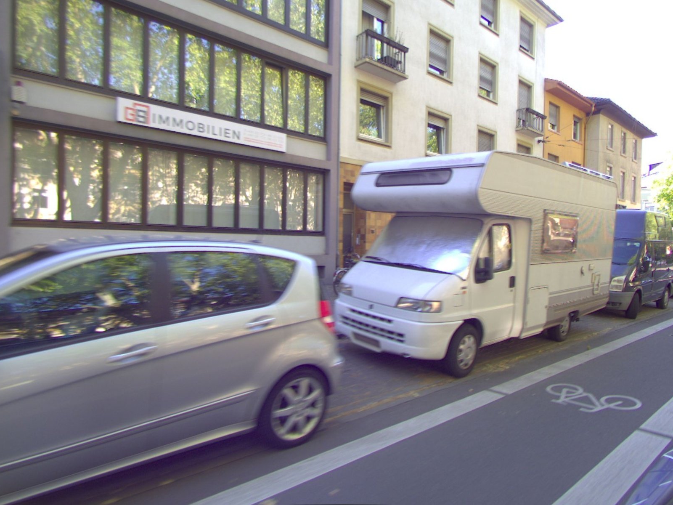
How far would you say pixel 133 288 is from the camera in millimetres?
3905

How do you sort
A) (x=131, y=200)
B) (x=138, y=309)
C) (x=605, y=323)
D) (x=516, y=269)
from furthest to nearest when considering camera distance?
1. (x=131, y=200)
2. (x=605, y=323)
3. (x=516, y=269)
4. (x=138, y=309)

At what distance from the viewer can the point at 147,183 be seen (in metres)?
9.86

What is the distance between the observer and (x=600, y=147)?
25.3 m

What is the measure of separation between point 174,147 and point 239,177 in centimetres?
193

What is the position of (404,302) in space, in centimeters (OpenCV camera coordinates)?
(85, 60, 524)

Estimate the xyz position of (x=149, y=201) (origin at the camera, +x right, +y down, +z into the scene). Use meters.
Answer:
(-4.44, -1.18, 9.97)

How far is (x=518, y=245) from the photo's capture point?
19.3 ft

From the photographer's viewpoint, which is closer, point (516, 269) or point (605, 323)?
point (516, 269)

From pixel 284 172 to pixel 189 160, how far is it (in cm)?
265

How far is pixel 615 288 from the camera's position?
9659mm

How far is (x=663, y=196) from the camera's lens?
49352 mm

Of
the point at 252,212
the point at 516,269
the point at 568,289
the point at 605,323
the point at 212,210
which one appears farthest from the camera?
the point at 252,212

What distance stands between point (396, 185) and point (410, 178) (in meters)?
0.22

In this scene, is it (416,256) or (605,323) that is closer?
(416,256)

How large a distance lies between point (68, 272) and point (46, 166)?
7.77 m

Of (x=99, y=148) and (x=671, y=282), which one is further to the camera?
(x=671, y=282)

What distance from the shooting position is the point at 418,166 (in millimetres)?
5641

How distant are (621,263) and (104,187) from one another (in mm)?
12023

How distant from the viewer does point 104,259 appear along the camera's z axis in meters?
2.55

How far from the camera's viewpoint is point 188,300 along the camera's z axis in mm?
4296

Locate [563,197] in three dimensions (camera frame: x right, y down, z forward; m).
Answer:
(3.52, -0.82, 6.41)

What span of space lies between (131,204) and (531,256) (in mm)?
8492
